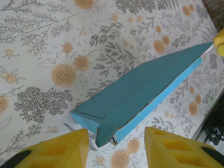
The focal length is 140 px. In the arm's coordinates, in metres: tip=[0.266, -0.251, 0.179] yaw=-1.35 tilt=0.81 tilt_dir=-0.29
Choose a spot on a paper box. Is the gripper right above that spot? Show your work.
Paper box: pixel (140, 91)
Where the gripper would land: (103, 131)
Offset right in the image ≈ 0.049 m
Offset up in the image ≈ 0.039 m
Image right, in the arm's axes = (cos(yaw), sin(yaw)) = (cos(-1.35), sin(-1.35)) = (0.219, -0.976)
Image up, in the arm's axes = (-sin(yaw), cos(yaw)) = (0.976, 0.219)
Move = offset right * image right + offset up * image up = 0.049 * (0.219, -0.976) + 0.039 * (0.976, 0.219) = (0.049, -0.039) m
New position = tip + move = (0.266, -0.251) + (0.049, -0.039) = (0.315, -0.290) m
Distance to move = sqrt(0.049^2 + (-0.039)^2) = 0.063 m
Lined up (within 0.02 m)? 0.063 >= 0.02, so no
